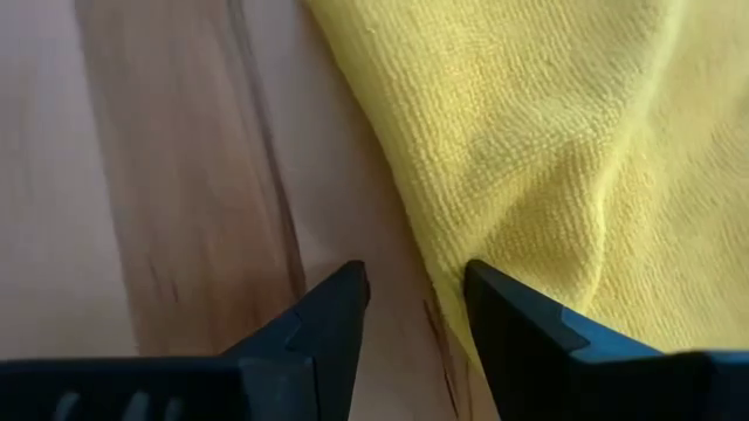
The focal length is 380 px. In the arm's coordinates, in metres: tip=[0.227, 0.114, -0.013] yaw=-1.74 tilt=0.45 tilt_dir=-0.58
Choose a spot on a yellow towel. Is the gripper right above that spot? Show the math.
Yellow towel: pixel (557, 109)
Where the gripper would land: (412, 276)
Error right in the image ≈ 0.042 m
Error up in the image ≈ 0.049 m
Image right, in the arm's axes = (cos(yaw), sin(yaw)) = (cos(-1.74), sin(-1.74)) = (-0.168, -0.986)
Image up, in the arm's axes = (-sin(yaw), cos(yaw)) = (0.986, -0.168)
Move = error right × image right + error up × image up = 0.042 × (-0.168, -0.986) + 0.049 × (0.986, -0.168) = (0.041, -0.050) m
Goal = tip + move = (0.227, 0.114) + (0.041, -0.050) = (0.268, 0.064) m
Distance to move = √(0.041² + (-0.050)²) = 0.065 m
Lined up (within 0.02 m)? 0.065 ≥ 0.02, so no
